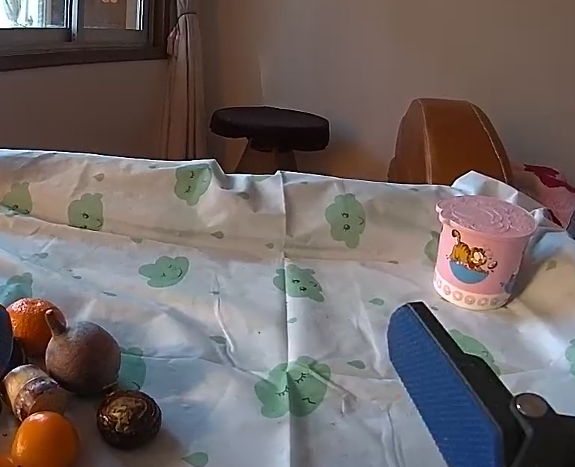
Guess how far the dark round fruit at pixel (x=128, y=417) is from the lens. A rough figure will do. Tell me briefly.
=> 22 cm.
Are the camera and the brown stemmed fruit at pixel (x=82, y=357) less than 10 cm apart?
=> Nope.
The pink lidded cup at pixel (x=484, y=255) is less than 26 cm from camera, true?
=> Nope.
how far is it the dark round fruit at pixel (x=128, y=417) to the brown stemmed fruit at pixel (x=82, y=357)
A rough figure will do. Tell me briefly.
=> 5 cm or so.
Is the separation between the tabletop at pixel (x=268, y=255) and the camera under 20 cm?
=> Nope.
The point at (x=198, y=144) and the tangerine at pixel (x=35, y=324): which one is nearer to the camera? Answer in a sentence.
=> The tangerine at pixel (x=35, y=324) is closest.
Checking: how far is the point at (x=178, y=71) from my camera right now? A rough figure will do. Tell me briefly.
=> Somewhere near 231 cm.
